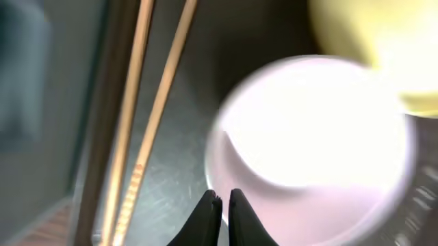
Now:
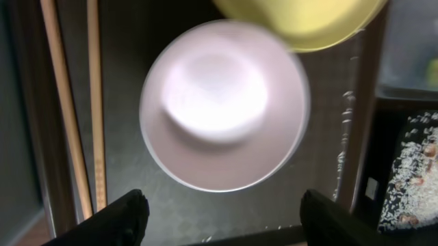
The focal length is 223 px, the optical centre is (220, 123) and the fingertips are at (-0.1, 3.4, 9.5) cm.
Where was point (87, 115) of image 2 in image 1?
[146, 115]
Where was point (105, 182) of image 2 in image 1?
[139, 189]
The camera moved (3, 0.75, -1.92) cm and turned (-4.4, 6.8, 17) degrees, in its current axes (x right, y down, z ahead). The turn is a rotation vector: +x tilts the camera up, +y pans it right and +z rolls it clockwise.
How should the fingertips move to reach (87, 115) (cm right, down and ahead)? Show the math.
Same point in image 1: (146, 115)
Lens distortion: small
Without the rotation = (146, 115) rotated by (4.4, -6.8, -17) degrees = (114, 124)
Disparity in x = 114 − 87 = 27 px
Pixels from centre = 114 − 220 = -106 px
Depth = (focal length × move right − pixels from centre × move ahead) / disparity = (223 × 3 − (-106) × (-1.92)) / 27 = (669 − 203.52) / 27 = 465.48 / 27 = 17.2 cm
Right of the camera = (x − centre x) × depth / focal length = (87 − 220) × 17.2 / 223 = -10.3 cm
Down from the camera = (y − centre y) × depth / focal length = (115 − 123) × 17.2 / 223 = -0.6 cm
Offset = (right, down, depth) − fingertips = (-10.3, -0.6, 17.2) − (-0.1, 3.4, 9.5) = (-10.2, -4.0, 7.7) cm
Would the fingertips close on that exact spot? no
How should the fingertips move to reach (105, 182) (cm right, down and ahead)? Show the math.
Same point in image 1: (139, 189)
Lens distortion: small
Without the rotation = (139, 189) rotated by (4.4, -6.8, -17) degrees = (132, 199)
Disparity in x = 132 − 105 = 27 px
Pixels from centre = 132 − 220 = -88 px
Depth = (focal length × move right − pixels from centre × move ahead) / disparity = (223 × 3 − (-88) × (-1.92)) / 27 = (669 − 168.96) / 27 = 500.04 / 27 = 18.5 cm
Right of the camera = (x − centre x) × depth / focal length = (105 − 220) × 18.5 / 223 = -9.5 cm
Down from the camera = (y − centre y) × depth / focal length = (182 − 123) × 18.5 / 223 = 4.9 cm
Offset = (right, down, depth) − fingertips = (-9.5, 4.9, 18.5) − (-0.1, 3.4, 9.5) = (-9.4, 1.5, 9.0) cm
Would the fingertips close on that exact spot? no
